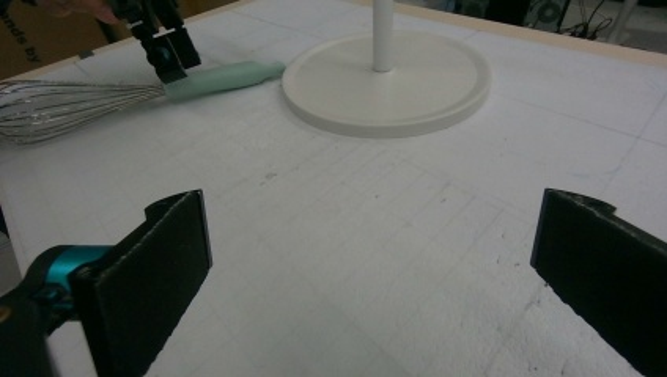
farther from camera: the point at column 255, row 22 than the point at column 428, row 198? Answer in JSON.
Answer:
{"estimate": true}
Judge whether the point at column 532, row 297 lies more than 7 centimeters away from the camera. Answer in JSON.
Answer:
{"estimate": true}
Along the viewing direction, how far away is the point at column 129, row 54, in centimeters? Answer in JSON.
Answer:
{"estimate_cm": 47.6}
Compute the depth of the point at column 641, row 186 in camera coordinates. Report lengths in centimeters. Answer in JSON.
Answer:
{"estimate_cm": 22.2}
